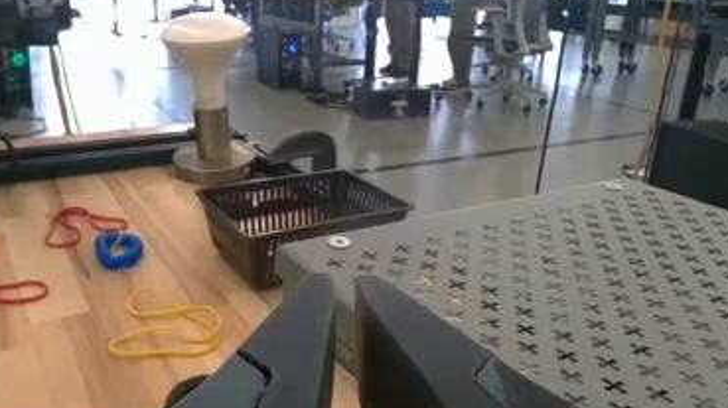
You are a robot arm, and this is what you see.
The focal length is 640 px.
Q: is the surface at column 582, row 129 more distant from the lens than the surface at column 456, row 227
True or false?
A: True
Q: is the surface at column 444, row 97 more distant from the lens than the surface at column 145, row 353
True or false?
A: True
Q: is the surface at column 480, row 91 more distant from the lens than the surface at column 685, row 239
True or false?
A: True
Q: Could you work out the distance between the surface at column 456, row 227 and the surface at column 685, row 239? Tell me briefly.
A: About 0.3 ft, straight-line.
